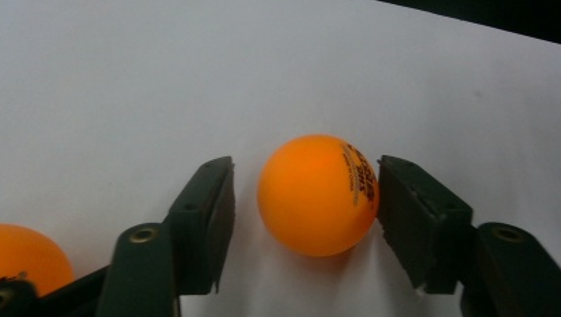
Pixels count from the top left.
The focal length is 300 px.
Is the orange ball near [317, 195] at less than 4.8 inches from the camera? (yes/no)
Yes.
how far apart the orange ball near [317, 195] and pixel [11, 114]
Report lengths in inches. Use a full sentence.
The orange ball near [317, 195] and pixel [11, 114] are 6.1 inches apart.
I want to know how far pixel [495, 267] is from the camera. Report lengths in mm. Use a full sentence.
In this image, the depth of pixel [495, 267] is roughly 55 millimeters.
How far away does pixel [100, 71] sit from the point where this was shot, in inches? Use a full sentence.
Pixel [100, 71] lies at roughly 6.4 inches from the camera.
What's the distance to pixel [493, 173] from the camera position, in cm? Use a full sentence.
Pixel [493, 173] appears at a camera distance of 14.2 centimeters.
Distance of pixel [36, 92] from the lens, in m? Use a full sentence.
In this image, the depth of pixel [36, 92] is roughly 0.149 meters.
